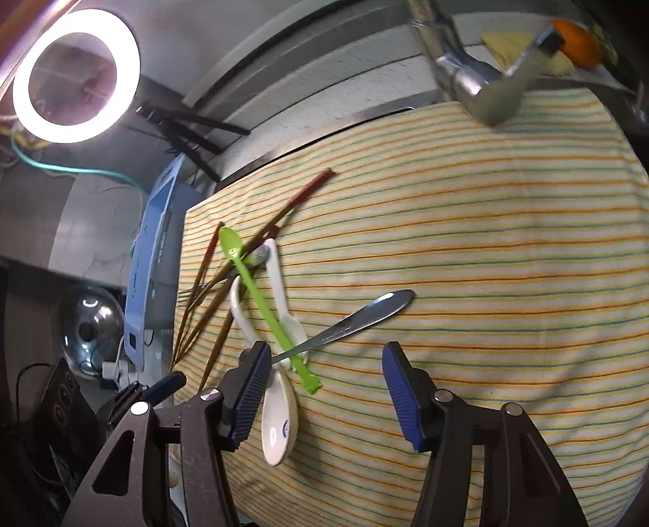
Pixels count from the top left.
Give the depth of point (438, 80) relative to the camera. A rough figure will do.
143 mm.

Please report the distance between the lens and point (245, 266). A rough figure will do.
218 mm.

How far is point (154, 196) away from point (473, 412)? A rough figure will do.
576 mm.

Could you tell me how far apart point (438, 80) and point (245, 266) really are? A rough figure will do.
240 mm.

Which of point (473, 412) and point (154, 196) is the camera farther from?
Point (154, 196).

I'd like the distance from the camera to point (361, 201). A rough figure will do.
172 mm.

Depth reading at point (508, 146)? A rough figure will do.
113 mm.

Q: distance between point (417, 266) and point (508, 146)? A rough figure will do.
105 mm.

